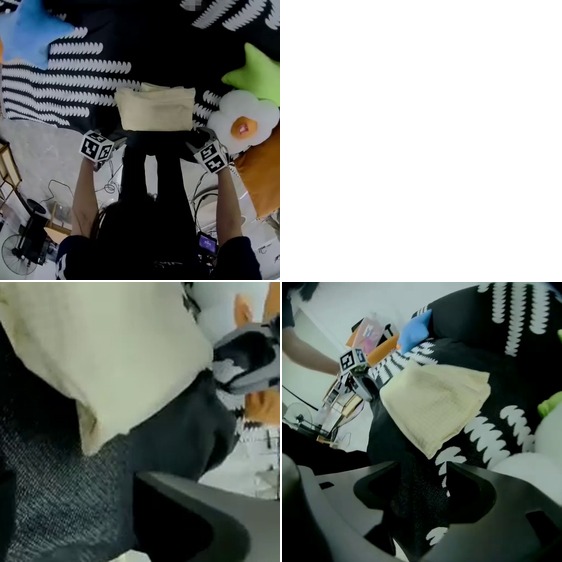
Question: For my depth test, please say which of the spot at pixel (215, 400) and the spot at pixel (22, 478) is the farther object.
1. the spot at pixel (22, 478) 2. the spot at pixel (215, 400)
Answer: 2. the spot at pixel (215, 400)

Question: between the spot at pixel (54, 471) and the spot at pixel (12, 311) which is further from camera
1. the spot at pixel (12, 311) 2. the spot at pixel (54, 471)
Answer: 2. the spot at pixel (54, 471)

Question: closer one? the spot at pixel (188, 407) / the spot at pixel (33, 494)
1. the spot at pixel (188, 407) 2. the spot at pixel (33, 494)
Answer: 2. the spot at pixel (33, 494)

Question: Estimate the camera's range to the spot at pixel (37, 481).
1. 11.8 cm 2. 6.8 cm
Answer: 1. 11.8 cm

